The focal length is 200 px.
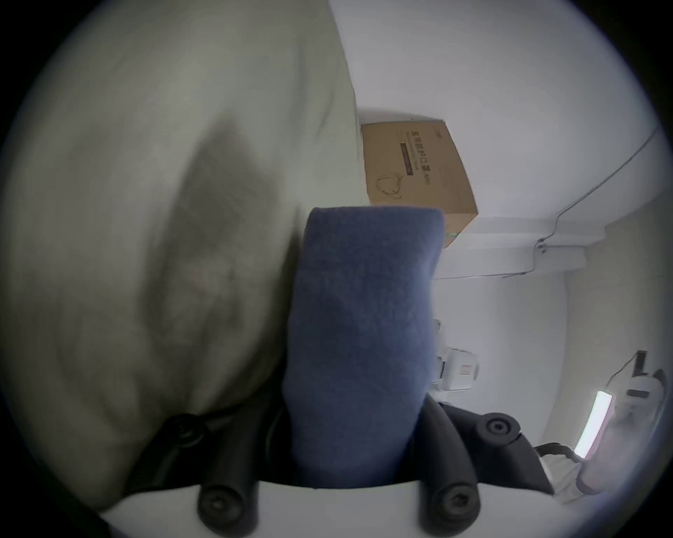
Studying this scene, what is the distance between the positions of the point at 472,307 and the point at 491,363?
925 millimetres

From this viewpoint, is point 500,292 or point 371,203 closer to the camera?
point 371,203

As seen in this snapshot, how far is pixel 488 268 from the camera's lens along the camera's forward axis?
2.590 metres

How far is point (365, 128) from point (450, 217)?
661mm

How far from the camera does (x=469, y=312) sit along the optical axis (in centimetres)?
250.2

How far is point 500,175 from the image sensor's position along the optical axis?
116.3 cm

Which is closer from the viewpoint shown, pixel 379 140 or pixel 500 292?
pixel 379 140

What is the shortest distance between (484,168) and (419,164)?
88.3cm

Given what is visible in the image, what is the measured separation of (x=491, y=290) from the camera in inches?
97.56

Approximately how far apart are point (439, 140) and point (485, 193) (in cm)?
110.9

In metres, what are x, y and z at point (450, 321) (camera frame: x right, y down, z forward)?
(1.668, 0.758, 2.552)

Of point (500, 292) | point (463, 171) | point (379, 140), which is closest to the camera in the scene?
point (463, 171)

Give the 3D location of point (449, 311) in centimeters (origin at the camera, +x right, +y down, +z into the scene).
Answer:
(166.4, 61.6, 260.8)

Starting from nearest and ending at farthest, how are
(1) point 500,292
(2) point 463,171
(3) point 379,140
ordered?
(2) point 463,171 → (3) point 379,140 → (1) point 500,292

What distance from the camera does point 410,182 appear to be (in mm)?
794

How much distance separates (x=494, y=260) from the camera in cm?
257.3

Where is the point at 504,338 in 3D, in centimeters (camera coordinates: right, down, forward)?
(252.6, 104.0, 218.6)

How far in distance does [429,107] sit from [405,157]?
14.56 inches

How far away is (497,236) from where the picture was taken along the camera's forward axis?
2114 mm

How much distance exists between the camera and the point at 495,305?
238.8 cm

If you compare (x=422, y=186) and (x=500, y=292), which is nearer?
(x=422, y=186)

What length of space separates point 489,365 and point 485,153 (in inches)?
109.69

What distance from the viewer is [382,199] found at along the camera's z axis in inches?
31.83
